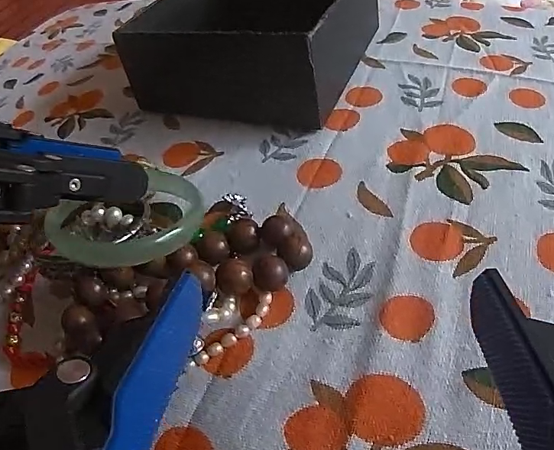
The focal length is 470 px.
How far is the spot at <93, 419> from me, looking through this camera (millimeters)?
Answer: About 70 millimeters.
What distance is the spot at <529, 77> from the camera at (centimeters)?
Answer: About 24.6 centimeters.
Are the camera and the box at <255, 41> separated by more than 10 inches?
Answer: No.
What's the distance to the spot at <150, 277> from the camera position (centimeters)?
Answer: About 18.1 centimeters.
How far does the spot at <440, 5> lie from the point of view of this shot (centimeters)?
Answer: About 32.6 centimeters.
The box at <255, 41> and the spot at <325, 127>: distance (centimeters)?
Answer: About 6.0 centimeters.
